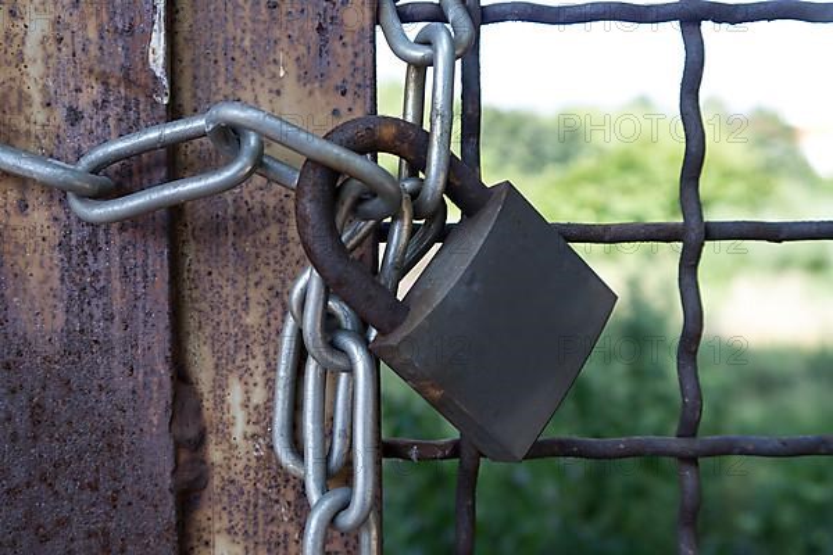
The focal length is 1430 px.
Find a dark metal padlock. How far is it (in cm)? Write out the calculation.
Position in the image: (468, 300)
Edges: (326, 136), (560, 403)
Size in the image = sqrt((560 - 326)**2 + (403 - 136)**2) = 355 px
True size ~ 8.2 cm
Depth = focal length * true size / size in the image = 1430 * 8.2 / 355 = 33.0 cm
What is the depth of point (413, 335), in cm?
32.2
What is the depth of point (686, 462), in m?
0.413
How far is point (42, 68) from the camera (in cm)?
34.6
